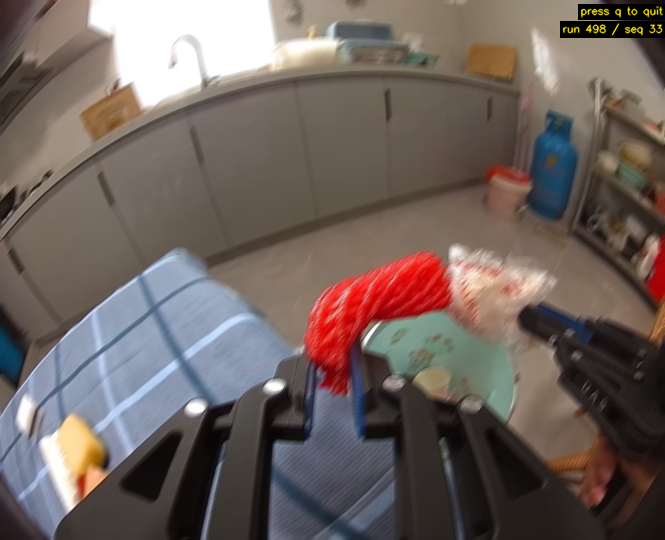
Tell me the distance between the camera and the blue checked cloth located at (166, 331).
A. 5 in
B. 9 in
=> B.
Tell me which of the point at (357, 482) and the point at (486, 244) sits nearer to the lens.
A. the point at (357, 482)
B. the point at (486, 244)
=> A.
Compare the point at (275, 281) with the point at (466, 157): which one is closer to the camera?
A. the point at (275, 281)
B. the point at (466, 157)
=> A.
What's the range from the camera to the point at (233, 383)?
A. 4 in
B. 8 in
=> B.
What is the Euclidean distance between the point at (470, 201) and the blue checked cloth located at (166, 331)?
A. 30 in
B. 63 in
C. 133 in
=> B.
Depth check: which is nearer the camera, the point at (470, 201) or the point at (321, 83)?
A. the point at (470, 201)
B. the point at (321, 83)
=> B.
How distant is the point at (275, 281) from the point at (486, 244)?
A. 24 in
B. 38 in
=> B.
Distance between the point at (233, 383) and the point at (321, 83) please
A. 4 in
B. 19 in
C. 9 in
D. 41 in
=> D.
